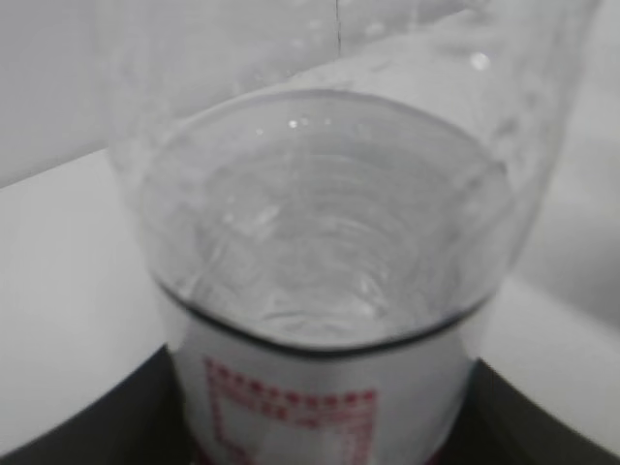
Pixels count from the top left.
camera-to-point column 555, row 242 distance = 0.232 m
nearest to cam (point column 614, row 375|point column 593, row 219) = Point column 614, row 375
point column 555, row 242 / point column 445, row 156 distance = 0.110 m
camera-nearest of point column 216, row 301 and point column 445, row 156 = Point column 216, row 301
